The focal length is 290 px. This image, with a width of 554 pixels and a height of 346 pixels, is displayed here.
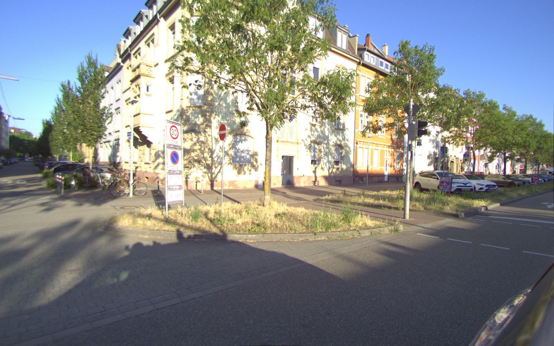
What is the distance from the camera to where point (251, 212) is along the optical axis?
8.13 meters

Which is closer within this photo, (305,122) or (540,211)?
(540,211)

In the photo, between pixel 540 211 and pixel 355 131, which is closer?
pixel 540 211

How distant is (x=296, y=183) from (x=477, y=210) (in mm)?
13199

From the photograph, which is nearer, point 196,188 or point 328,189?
point 196,188

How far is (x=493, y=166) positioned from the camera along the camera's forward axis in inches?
2469

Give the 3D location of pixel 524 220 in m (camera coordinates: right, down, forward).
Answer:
(7.96, 1.55, 9.07)

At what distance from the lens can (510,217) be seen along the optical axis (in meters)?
9.80

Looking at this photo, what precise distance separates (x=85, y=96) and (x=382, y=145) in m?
28.0

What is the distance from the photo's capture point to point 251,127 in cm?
2026

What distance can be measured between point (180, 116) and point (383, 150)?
23267mm

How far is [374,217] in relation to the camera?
9.34 meters

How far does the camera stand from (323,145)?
83.5ft

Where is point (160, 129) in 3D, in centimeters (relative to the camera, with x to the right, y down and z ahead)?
(-817, -281, 2074)

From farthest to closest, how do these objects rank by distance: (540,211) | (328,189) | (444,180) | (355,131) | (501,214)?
(355,131)
(328,189)
(444,180)
(540,211)
(501,214)

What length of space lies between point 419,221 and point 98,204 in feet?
37.6

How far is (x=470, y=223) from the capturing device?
8.59 m

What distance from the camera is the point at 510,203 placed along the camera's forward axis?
14.2 m

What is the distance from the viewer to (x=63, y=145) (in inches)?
1097

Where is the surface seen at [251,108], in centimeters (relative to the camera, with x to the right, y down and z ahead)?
(-91, -245, 1187)

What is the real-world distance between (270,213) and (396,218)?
417 cm

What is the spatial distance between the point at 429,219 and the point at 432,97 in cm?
1036

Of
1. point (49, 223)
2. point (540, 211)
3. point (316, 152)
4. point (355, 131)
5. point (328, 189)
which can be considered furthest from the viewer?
point (355, 131)
